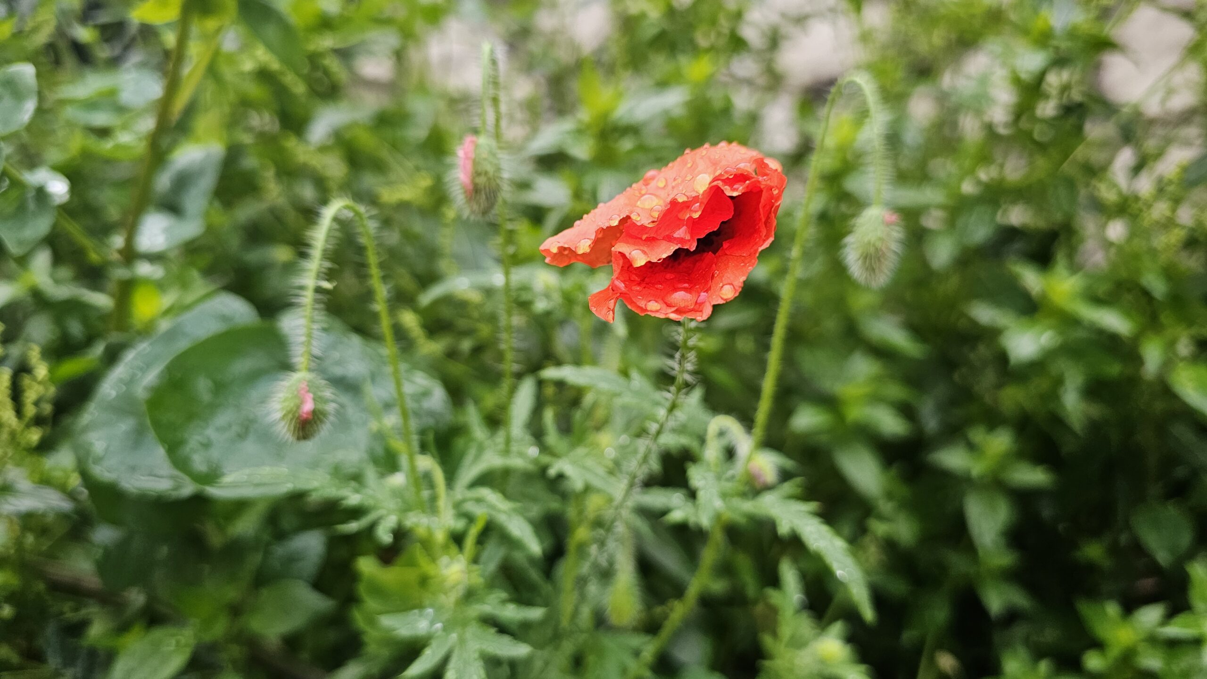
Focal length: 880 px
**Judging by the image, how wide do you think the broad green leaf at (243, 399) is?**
51mm

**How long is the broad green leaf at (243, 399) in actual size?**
89mm

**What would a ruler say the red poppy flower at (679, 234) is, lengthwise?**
52mm

